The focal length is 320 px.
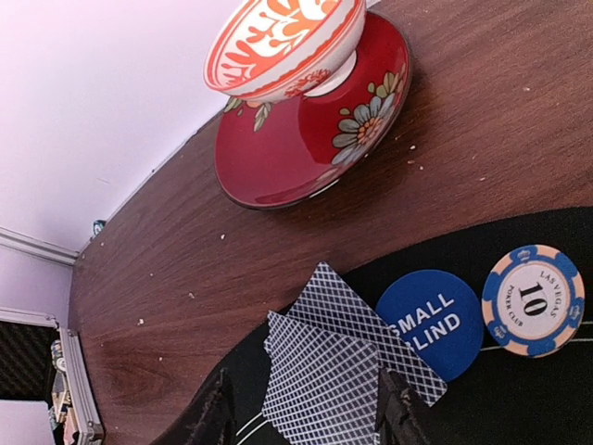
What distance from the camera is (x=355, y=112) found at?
0.172 meters

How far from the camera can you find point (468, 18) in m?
0.150

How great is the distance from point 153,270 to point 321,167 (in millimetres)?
204

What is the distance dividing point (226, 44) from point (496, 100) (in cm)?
17.4

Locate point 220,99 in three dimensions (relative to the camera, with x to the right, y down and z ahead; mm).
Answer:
(-83, -125, 302)

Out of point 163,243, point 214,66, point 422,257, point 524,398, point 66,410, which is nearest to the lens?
point 524,398

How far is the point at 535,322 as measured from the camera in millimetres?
85

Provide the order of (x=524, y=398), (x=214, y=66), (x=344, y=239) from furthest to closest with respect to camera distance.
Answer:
(x=214, y=66), (x=344, y=239), (x=524, y=398)

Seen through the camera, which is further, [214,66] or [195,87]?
[195,87]

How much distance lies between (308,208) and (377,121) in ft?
0.208

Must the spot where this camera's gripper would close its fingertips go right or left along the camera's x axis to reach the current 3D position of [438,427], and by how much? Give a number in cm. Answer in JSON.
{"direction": "right", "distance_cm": 3.0}

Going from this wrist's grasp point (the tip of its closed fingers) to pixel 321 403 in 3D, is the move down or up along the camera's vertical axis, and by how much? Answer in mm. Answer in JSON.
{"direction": "down", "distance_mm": 32}

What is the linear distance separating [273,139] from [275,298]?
0.106 m

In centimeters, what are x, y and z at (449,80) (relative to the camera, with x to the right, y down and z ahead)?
(8.2, -7.7, 14.9)

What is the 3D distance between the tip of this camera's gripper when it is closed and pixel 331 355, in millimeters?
46

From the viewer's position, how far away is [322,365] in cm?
13.6

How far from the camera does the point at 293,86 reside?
0.149 metres

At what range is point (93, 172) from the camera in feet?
1.218

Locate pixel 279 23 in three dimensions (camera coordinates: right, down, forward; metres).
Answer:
(-0.016, -0.140, 0.195)

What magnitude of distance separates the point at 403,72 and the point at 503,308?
0.123m

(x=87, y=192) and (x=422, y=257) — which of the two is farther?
(x=87, y=192)

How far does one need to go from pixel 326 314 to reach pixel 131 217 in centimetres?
31.5

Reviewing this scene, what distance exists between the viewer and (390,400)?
0.078m

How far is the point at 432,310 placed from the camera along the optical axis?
0.380ft

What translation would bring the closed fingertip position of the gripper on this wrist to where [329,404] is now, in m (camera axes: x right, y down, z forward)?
(0.011, 0.031, 0.036)

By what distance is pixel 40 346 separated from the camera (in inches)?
14.73
